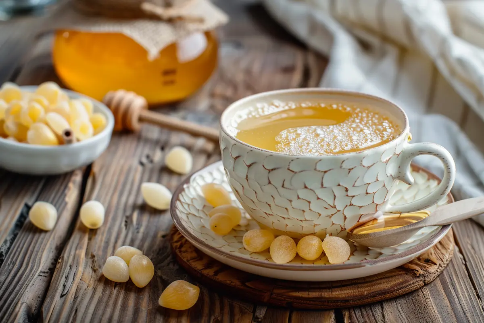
### Identify whichever of the glass honey jar at pixel (133, 64) and the ceramic saucer lies farther from the camera.
The glass honey jar.

### Please report the distance between the lens and the white teacup with textured pattern at pixel (326, 175). Use meters.
Roughly 0.385m.

### Tell me the distance from the camera to the wooden honey dipper. Use meters.
Roughly 0.597m.

### Depth reading at the candied lotus seed on table at pixel (179, 295)? Use meters.
Roughly 0.391m.

